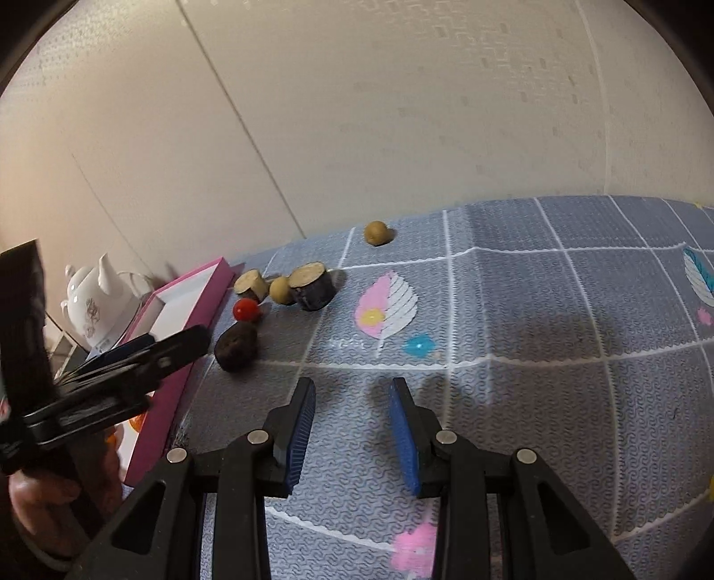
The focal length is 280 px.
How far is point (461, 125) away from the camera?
0.206 meters

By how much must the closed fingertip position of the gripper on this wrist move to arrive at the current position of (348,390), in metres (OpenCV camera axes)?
(-0.004, 0.014, 0.042)

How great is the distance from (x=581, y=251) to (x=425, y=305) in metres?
0.147

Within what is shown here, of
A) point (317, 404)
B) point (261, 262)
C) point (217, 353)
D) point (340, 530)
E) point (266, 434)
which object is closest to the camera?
point (266, 434)

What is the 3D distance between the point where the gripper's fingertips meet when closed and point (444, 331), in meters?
0.078

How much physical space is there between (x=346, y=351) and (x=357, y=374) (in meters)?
0.023

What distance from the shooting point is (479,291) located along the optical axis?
183 millimetres

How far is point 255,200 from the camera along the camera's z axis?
0.322m

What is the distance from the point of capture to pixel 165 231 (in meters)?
0.386

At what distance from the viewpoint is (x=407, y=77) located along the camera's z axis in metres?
0.183

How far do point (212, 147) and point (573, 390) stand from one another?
418 millimetres

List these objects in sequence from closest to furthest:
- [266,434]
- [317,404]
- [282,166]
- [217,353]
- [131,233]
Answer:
[266,434] < [317,404] < [217,353] < [282,166] < [131,233]

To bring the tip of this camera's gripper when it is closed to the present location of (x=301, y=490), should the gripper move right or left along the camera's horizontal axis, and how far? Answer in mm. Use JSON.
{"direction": "left", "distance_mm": 30}

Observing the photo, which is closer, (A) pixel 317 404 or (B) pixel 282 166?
(A) pixel 317 404

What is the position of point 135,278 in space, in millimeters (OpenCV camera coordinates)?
(-517, -78, 504)

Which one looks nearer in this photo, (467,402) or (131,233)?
(467,402)

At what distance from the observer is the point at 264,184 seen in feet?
0.992

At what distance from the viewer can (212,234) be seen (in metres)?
0.376

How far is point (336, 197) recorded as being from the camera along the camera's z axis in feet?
0.985

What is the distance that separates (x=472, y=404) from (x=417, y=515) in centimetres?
6.6

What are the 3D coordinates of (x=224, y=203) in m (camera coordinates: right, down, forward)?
(-0.176, -0.148, 0.331)

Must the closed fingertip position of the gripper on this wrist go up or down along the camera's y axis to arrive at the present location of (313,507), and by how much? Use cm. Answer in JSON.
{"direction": "down", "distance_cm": 7.3}

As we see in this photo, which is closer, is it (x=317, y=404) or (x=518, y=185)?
(x=317, y=404)

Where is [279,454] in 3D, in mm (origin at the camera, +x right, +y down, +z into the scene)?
(-22, 43, 72)

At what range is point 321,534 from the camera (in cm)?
11.0

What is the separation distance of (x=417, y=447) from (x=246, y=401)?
0.523ft

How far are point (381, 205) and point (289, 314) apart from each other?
16.1 centimetres
